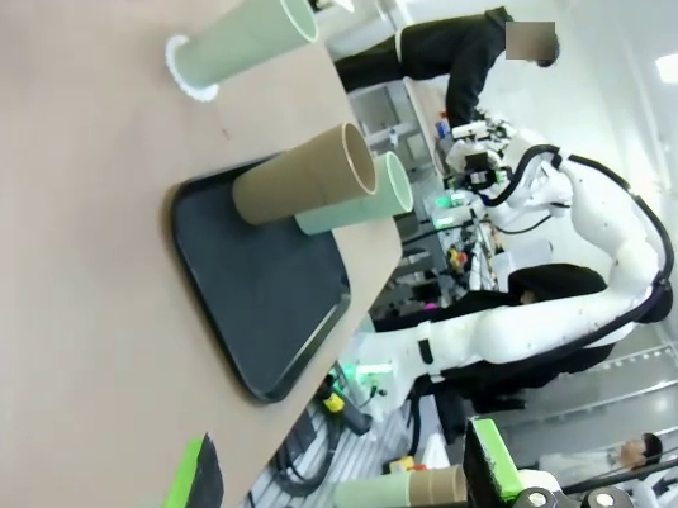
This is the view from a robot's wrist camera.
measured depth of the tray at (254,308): 0.522 m
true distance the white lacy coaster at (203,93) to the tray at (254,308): 0.276 m
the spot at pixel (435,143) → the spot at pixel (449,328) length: 1.485 m
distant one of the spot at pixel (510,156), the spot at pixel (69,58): the spot at pixel (510,156)
